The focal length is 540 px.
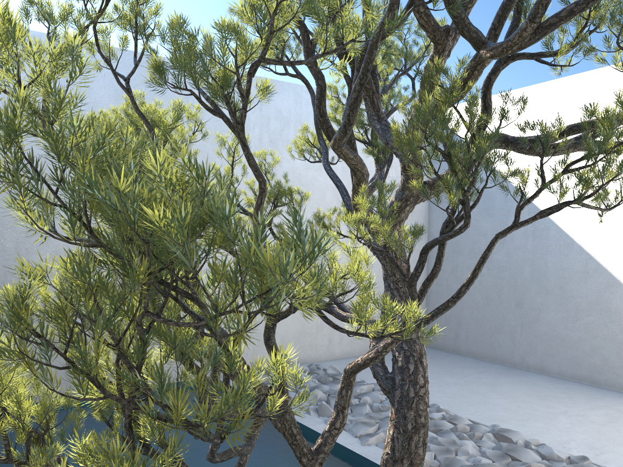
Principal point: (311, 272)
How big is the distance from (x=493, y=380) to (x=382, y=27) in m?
4.17

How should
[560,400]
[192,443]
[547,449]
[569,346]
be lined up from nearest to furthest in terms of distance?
[547,449] → [192,443] → [560,400] → [569,346]

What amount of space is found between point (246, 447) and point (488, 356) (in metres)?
4.98

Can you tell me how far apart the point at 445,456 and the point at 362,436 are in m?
0.55

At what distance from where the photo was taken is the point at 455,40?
5.97 feet

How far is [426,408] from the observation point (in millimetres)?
2105

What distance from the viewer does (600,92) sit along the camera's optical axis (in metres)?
4.63

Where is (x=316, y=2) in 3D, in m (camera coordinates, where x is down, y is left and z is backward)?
(-0.47, -0.01, -0.94)

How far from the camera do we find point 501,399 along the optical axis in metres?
4.28

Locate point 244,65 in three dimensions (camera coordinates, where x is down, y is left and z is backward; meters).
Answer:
(-0.40, 0.13, -1.04)

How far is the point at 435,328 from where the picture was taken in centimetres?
107

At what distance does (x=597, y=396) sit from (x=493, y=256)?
5.62 ft

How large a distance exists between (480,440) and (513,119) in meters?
3.37

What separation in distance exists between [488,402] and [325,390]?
130cm

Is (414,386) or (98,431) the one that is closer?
(414,386)

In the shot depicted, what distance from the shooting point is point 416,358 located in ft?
7.00

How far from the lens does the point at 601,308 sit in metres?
4.67

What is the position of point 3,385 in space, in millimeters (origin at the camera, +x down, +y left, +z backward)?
(260, 706, -1234)

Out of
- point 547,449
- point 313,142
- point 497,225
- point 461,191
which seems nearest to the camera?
point 461,191

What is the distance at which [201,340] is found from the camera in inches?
38.7

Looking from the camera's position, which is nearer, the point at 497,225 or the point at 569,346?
the point at 569,346

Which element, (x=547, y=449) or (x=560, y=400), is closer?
(x=547, y=449)

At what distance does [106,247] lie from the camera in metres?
0.63
